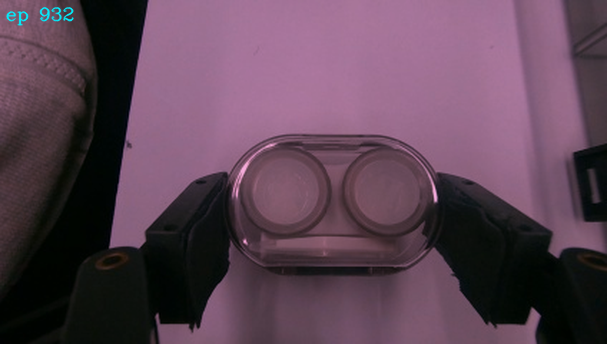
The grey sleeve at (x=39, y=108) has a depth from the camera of 4.7 in.
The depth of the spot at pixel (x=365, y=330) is 4.4 in.
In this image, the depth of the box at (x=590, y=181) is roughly 4.4 in.
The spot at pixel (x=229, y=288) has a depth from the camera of 4.5 in.
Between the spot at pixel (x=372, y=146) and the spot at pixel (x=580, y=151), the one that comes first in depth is the spot at pixel (x=372, y=146).
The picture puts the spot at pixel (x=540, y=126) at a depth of 5.0 in.
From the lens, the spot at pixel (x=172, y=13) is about 5.2 in away.
